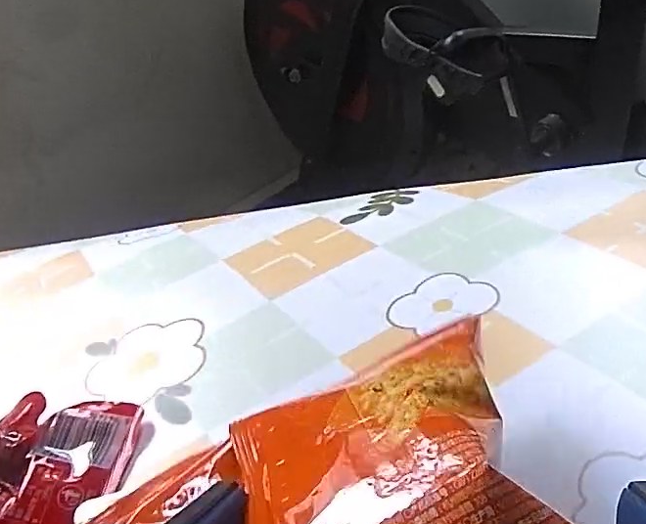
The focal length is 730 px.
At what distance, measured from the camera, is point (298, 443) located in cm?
13.0

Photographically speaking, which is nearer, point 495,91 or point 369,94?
point 495,91

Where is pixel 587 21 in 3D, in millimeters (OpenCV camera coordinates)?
(422, -406, 1104)

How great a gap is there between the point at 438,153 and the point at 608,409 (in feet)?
3.296

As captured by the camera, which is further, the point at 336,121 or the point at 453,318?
the point at 336,121

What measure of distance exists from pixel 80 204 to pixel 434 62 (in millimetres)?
892

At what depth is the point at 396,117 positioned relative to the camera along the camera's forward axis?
1.131m

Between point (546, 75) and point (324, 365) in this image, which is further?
point (546, 75)

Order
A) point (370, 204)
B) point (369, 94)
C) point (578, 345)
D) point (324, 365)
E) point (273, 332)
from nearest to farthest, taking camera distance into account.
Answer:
point (578, 345) < point (324, 365) < point (273, 332) < point (370, 204) < point (369, 94)

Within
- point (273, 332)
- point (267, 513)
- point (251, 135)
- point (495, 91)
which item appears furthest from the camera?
point (251, 135)

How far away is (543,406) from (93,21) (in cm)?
129.8

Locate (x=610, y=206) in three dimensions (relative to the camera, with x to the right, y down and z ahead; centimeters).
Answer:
(13.0, -2.7, 31.3)

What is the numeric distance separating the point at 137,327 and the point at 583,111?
70.9cm

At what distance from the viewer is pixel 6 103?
1244 mm

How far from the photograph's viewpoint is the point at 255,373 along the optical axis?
10.93 inches

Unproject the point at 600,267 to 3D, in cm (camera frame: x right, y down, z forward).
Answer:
(11.0, 0.1, 27.5)

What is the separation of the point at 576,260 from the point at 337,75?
0.926 meters

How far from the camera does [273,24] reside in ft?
4.188

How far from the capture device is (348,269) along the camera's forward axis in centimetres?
32.2

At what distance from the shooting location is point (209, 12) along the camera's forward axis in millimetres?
1433

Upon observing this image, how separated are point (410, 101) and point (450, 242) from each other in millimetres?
816

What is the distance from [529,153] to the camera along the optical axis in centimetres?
90.7

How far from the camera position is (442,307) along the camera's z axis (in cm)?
28.1
